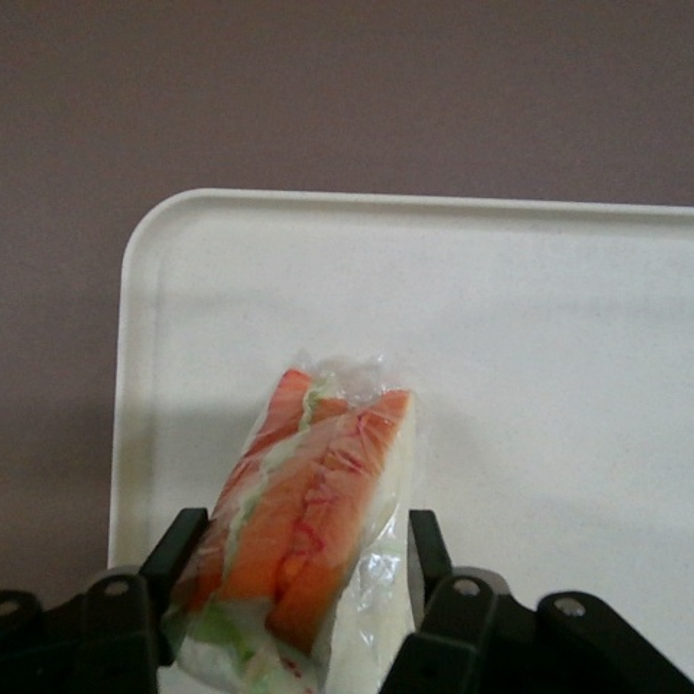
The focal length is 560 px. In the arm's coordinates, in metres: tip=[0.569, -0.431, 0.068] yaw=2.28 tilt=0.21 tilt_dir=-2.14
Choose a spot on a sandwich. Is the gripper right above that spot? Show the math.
Sandwich: pixel (321, 493)
Going straight down, the gripper lands at: (310, 534)
Gap right in the picture ≈ 0.005 m
Gap up in the picture ≈ 0.015 m
Picture right, in the arm's axes = (cos(yaw), sin(yaw)) = (cos(2.28), sin(2.28)) = (-0.651, 0.759)
Picture up, in the arm's axes = (-sin(yaw), cos(yaw)) = (-0.759, -0.651)
Move = gap right × picture right + gap up × picture up = 0.005 × (-0.651, 0.759) + 0.015 × (-0.759, -0.651) = (-0.015, -0.006) m
Goal = tip + move = (0.569, -0.431) + (-0.015, -0.006) = (0.554, -0.437) m
Length of the move = √((-0.015)² + (-0.006)²) = 0.016 m
Lined up (within 0.02 m)? 0.016 < 0.02, so yes
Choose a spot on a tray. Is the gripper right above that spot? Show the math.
Tray: pixel (580, 333)
Going straight down, the gripper lands at: (310, 534)
Gap right in the picture ≈ 0.100 m
Gap up in the picture ≈ 0.062 m
Picture right, in the arm's axes = (cos(yaw), sin(yaw)) = (cos(2.28), sin(2.28)) = (-0.651, 0.759)
Picture up, in the arm's axes = (-sin(yaw), cos(yaw)) = (-0.759, -0.651)
Move = gap right × picture right + gap up × picture up = 0.100 × (-0.651, 0.759) + 0.062 × (-0.759, -0.651) = (-0.112, 0.036) m
Goal = tip + move = (0.569, -0.431) + (-0.112, 0.036) = (0.457, -0.395) m
Length of the move = √((-0.112)² + 0.036²) = 0.118 m
Lined up (within 0.02 m)? 0.118 ≥ 0.02, so no
